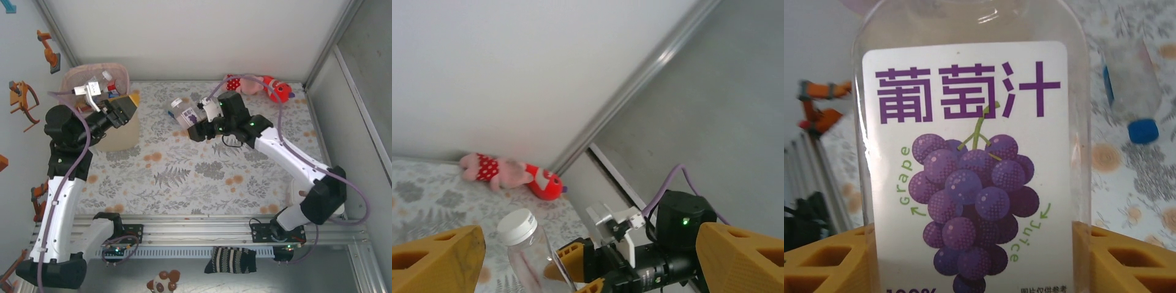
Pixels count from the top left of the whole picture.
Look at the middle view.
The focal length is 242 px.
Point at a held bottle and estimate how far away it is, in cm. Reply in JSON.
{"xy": [524, 244], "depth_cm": 25.1}
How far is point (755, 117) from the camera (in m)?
0.772
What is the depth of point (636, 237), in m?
0.933
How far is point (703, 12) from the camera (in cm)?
87.4
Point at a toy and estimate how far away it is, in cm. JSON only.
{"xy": [508, 174], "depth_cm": 73.8}
